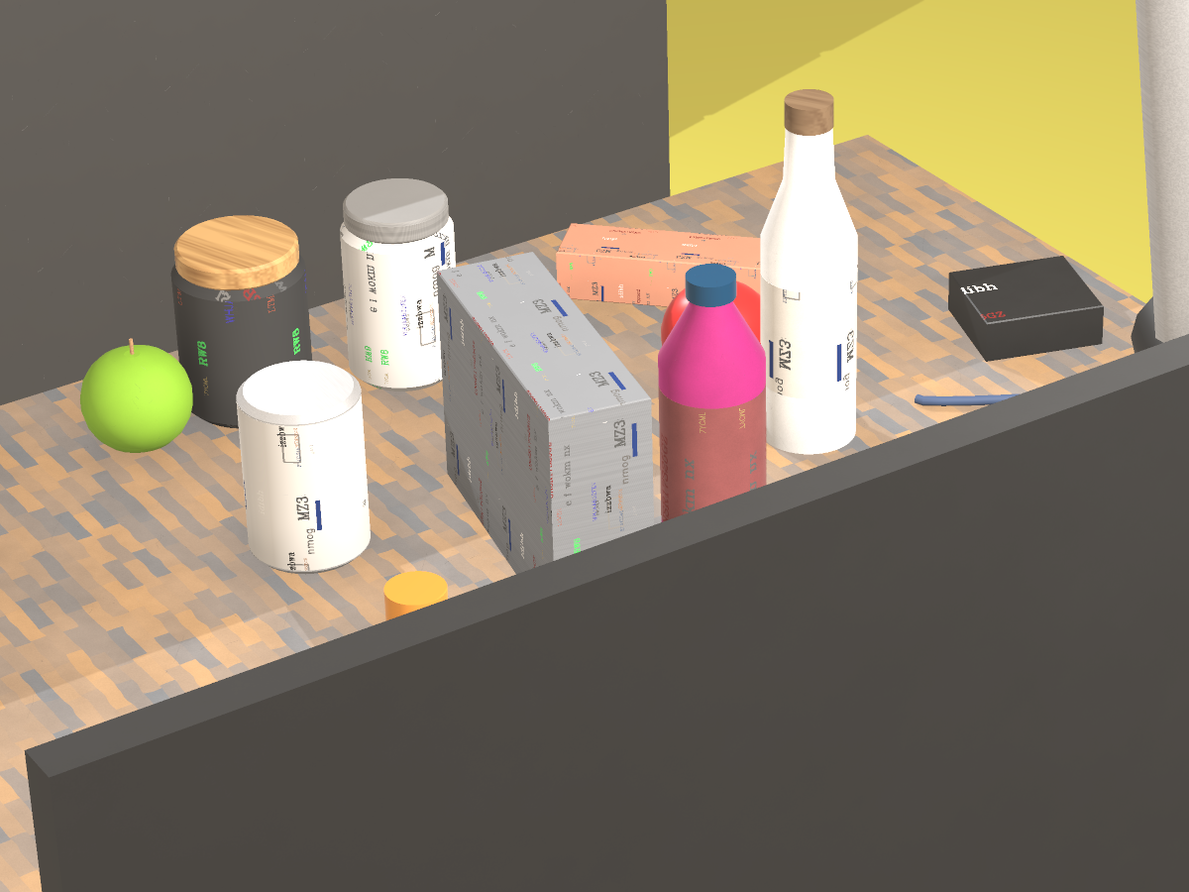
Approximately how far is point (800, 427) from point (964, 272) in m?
0.218

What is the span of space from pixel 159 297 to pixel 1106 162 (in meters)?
1.624

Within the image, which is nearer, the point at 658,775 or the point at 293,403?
the point at 658,775

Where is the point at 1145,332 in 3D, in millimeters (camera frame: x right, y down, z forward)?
(327, -67, 2279)

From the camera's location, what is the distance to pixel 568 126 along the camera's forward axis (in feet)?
9.916

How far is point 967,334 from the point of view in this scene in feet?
8.331

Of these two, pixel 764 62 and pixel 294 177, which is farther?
pixel 764 62

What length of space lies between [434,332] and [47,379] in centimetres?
48.6

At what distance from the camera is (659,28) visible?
3.030m

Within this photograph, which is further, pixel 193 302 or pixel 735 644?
pixel 193 302

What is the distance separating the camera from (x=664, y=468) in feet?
7.541

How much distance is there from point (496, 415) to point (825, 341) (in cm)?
23.1

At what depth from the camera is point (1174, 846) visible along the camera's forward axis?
1.695 meters

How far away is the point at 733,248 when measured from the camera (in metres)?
2.582

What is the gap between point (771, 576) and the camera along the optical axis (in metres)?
1.487

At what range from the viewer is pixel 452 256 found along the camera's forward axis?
8.108 feet

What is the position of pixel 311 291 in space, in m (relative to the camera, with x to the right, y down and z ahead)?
(-0.217, -0.118, 2.954)
